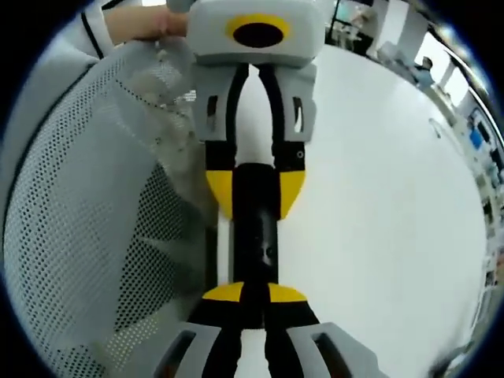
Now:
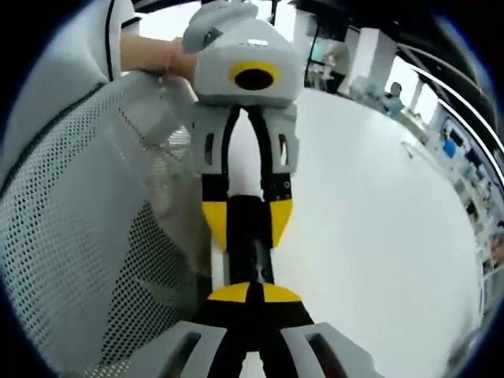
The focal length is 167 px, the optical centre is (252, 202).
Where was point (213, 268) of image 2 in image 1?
[218, 240]
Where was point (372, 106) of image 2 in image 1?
[401, 74]
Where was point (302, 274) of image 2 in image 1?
[307, 251]
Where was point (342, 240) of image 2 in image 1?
[353, 219]
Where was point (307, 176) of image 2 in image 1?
[325, 143]
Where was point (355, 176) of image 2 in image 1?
[377, 148]
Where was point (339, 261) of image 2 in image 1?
[346, 241]
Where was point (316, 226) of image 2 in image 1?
[328, 200]
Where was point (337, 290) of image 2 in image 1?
[339, 273]
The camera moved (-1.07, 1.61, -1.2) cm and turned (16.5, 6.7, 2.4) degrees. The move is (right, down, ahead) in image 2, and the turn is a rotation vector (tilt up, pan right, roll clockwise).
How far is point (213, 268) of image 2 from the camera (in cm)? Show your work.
In image 1: (218, 240)
Lens distortion: too large to triangulate
Estimated depth: about 14.0 cm
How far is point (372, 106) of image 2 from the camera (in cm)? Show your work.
In image 1: (401, 74)
Lens distortion: too large to triangulate
Estimated depth: about 155.2 cm
